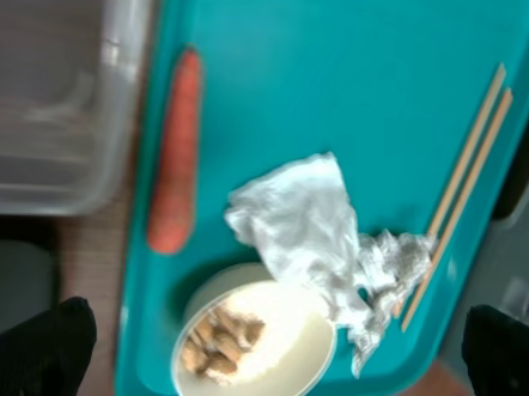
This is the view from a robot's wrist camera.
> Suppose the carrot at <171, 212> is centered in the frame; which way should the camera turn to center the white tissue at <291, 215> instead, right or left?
right
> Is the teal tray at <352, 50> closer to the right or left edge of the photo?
right
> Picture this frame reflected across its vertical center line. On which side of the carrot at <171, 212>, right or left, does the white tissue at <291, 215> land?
left
